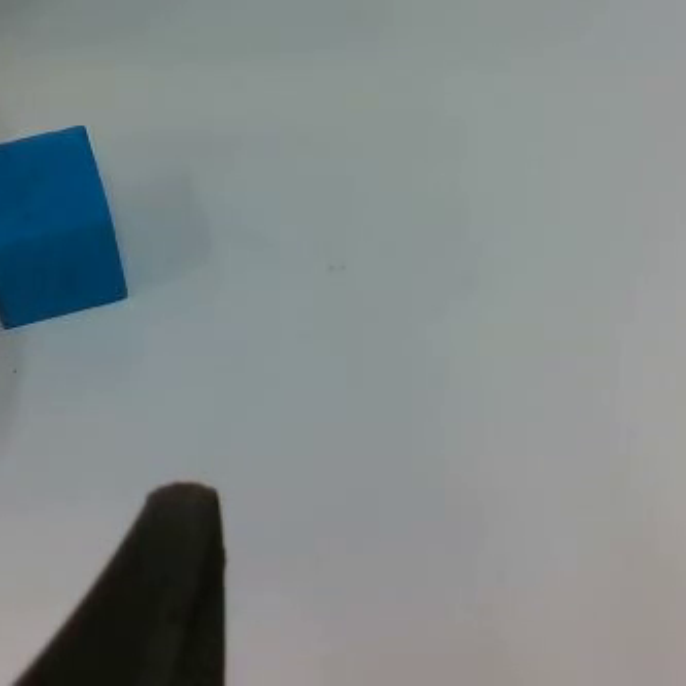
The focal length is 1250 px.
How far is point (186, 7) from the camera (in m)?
0.590
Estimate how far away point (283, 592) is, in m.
0.403
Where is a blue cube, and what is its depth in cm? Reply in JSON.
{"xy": [36, 200], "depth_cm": 44.9}
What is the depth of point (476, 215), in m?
0.501
